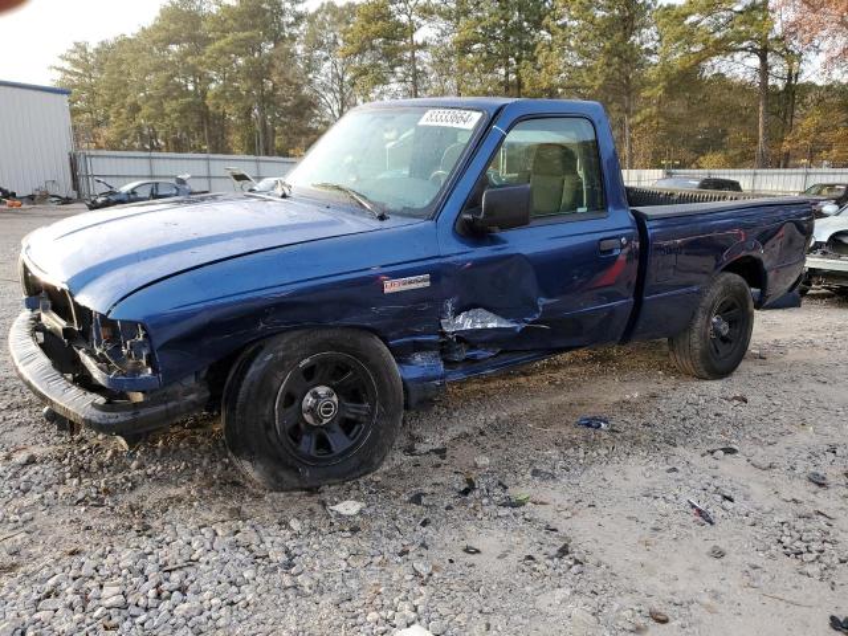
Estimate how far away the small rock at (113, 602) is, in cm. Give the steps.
Edges: (101, 602), (126, 600)
True size ≈ 8.8 cm
Size in the image = √((126 − 101)² + (602 − 600)²) = 25 px
Focal length ≈ 700 px
Depth = focal length × true size / size in the image = 700 × 8.8 / 25 = 246.4 cm
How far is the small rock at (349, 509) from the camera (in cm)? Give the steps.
Edges: (328, 508), (364, 507)
True size ≈ 17.0 cm
Size in the image = √((364 − 328)² + (508 − 507)²) = 36 px
Depth = focal length × true size / size in the image = 700 × 17.0 / 36 = 330.6 cm
